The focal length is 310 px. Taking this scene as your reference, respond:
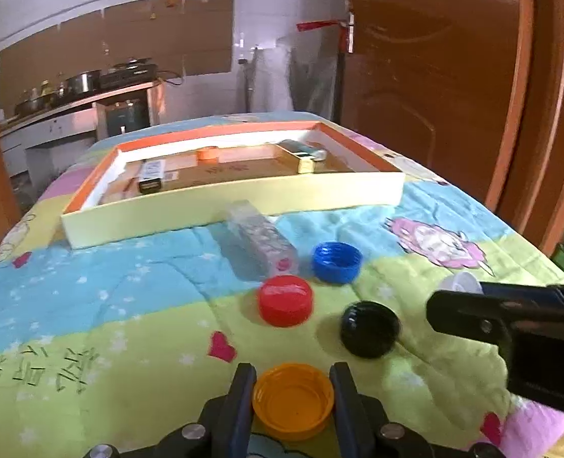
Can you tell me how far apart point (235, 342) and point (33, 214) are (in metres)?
0.317

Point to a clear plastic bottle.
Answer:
(258,242)

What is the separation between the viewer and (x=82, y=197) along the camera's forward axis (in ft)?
0.838

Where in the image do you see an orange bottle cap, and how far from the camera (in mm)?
(293, 407), 97 mm

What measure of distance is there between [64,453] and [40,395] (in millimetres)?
38

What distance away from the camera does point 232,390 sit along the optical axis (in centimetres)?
9.2

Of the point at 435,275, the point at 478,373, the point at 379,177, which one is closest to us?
the point at 478,373

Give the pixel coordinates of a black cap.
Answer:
(369, 329)

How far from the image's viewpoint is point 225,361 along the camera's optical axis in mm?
135

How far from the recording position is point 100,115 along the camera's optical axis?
148.6 centimetres

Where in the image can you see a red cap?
[286,300]

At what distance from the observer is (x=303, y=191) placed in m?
0.252

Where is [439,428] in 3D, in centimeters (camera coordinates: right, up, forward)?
(6.8, -8.2, 9.9)

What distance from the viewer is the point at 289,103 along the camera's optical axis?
1.533m

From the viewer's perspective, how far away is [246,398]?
0.091 m

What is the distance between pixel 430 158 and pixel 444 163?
0.192 feet

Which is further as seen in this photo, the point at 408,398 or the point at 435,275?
the point at 435,275

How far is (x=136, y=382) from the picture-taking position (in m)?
0.121

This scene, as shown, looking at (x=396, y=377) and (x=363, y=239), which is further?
(x=363, y=239)

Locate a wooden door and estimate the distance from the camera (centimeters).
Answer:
[440,65], 62.9 centimeters

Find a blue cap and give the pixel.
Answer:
(337, 262)

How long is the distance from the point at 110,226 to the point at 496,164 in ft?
2.168

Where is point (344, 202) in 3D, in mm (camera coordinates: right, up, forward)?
(53, 24, 267)
